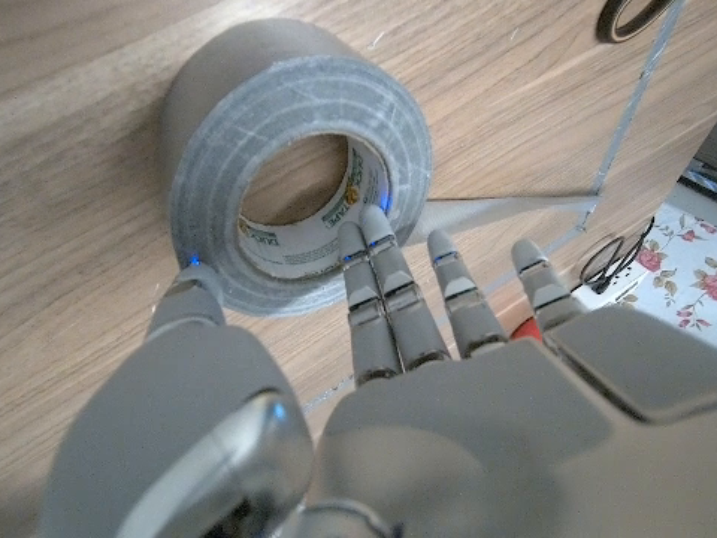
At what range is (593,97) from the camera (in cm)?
29.0

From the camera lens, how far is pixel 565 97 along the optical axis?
27.1 centimetres

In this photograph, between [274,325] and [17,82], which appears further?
[274,325]

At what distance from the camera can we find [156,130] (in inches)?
5.66

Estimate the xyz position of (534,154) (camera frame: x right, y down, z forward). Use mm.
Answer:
(153, -92, 295)

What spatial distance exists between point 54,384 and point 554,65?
378mm

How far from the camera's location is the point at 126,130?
139 mm

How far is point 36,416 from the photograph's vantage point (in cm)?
19.7

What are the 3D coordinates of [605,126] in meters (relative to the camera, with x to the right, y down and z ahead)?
(0.238, -0.126, 0.326)

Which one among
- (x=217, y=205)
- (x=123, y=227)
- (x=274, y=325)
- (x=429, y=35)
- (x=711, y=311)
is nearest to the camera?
(x=217, y=205)

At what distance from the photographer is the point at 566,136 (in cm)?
30.3

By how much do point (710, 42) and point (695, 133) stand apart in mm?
159

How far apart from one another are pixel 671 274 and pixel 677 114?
0.417m

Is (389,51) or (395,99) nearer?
(395,99)

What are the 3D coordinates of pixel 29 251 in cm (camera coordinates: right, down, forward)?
(-14.7, -0.7, 14.7)

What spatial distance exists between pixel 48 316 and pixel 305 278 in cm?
13.2

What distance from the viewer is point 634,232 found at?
56.0 centimetres

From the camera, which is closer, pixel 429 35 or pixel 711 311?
pixel 429 35

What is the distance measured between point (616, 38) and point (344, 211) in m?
0.238

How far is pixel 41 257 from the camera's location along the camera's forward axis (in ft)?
0.494

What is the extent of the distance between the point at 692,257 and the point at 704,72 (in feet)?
1.513

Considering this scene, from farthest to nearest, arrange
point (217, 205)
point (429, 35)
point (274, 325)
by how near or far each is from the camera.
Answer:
1. point (274, 325)
2. point (429, 35)
3. point (217, 205)

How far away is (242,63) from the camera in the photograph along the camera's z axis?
0.107 metres
